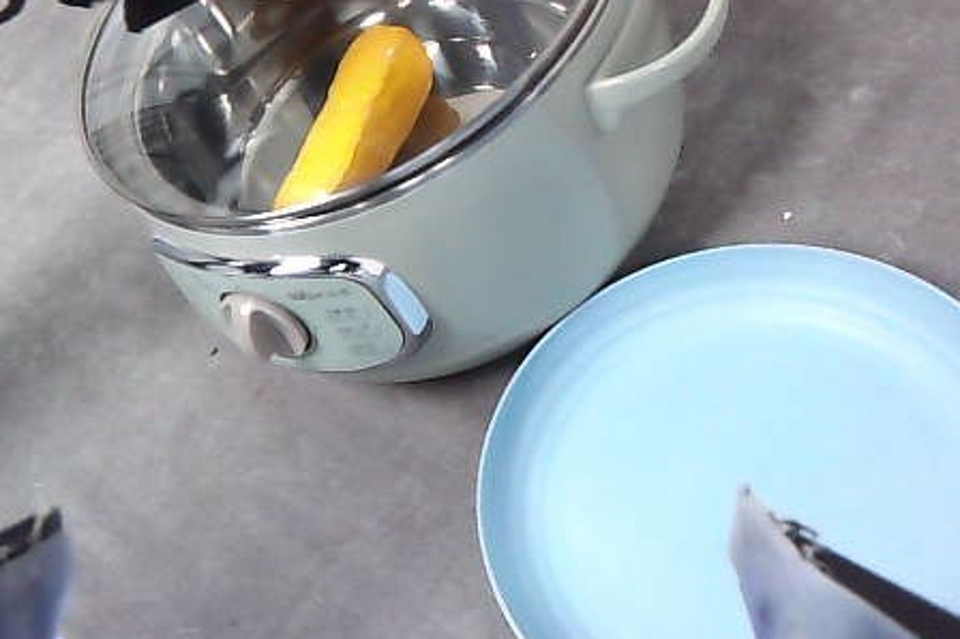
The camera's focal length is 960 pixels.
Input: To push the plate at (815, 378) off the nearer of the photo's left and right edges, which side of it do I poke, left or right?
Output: Left.
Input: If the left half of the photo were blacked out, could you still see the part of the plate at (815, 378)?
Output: Yes.
